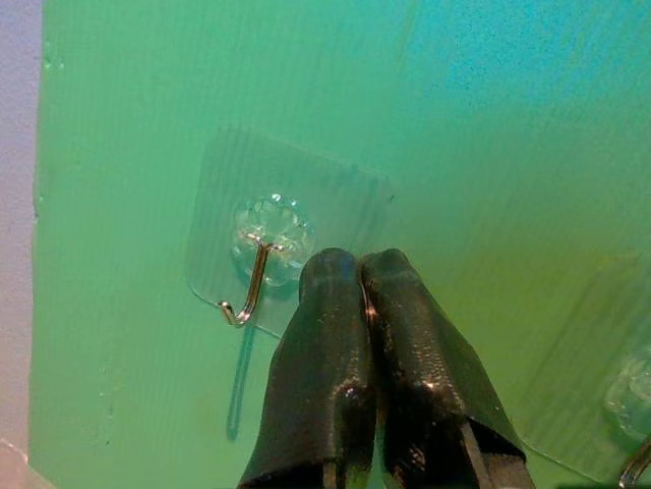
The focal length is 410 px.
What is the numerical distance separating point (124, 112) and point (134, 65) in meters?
0.015

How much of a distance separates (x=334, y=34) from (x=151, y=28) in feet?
0.188

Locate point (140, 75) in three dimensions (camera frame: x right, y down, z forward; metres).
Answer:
(-0.057, -0.050, 0.125)

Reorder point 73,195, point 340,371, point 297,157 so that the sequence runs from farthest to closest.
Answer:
point 73,195 > point 297,157 > point 340,371

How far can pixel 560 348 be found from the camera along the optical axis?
99 mm

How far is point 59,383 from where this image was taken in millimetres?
176

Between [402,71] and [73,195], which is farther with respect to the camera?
[73,195]

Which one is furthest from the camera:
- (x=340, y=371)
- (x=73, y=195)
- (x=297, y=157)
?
(x=73, y=195)

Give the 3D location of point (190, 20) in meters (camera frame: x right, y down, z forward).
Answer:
(-0.038, -0.061, 0.114)

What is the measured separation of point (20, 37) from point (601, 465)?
21.5 centimetres

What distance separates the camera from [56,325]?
16.9 centimetres

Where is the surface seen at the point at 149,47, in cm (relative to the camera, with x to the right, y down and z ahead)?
(-5.3, -5.7, 12.2)

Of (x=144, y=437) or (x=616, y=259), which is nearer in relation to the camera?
(x=616, y=259)

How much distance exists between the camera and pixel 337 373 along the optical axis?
0.061 metres

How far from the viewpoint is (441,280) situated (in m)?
0.105

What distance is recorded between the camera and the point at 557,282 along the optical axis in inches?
3.78

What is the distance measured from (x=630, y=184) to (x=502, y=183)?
0.97 inches

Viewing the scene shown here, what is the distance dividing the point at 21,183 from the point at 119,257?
0.053 metres

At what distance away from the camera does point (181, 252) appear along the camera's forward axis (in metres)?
0.134

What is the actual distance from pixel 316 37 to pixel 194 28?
0.037 metres

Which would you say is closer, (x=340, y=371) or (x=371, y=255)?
(x=340, y=371)

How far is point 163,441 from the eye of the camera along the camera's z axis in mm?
159

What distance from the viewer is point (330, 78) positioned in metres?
0.104
